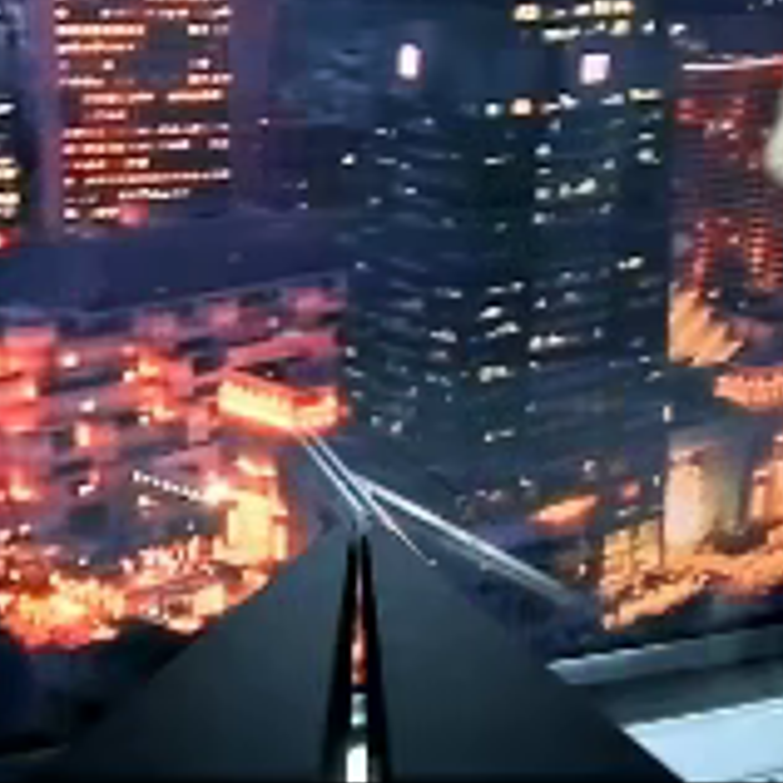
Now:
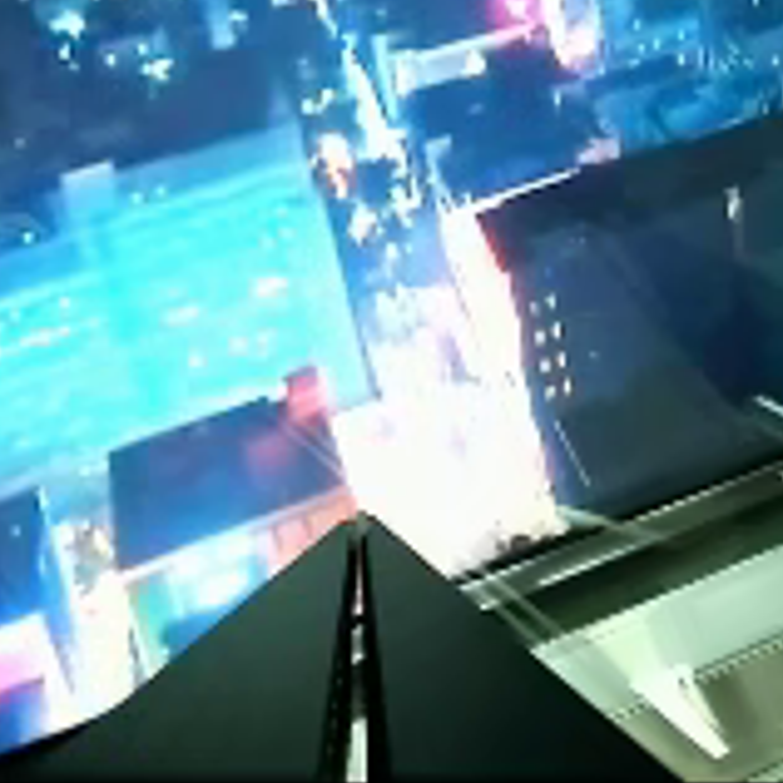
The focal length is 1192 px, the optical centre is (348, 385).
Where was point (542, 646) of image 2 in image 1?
hidden
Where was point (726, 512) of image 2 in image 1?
[761, 651]
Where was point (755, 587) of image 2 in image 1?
[771, 723]
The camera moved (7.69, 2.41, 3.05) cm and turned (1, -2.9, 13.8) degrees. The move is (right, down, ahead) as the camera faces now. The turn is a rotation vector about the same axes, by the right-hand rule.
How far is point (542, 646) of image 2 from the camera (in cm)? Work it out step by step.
In image 1: hidden, so can't triangulate
Depth by eye: about 43.6 cm
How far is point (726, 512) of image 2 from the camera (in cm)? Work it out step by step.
In image 1: (761, 651)
Lens distortion: small
Corrected for the turn = (761, 651) rotated by (-1, 2.9, -13.8) degrees = (887, 562)
Parallax in x = 887 - 726 = 161 px
Pixels from centre = 887 - 348 = 539 px
Depth = (focal length * move right - pixels from centre * move ahead) / parallax = (1192 * 7.69 - 539 * 3.05) / 161 = (9166.48 - 1643.95) / 161 = 7522.53 / 161 = 46.7 cm
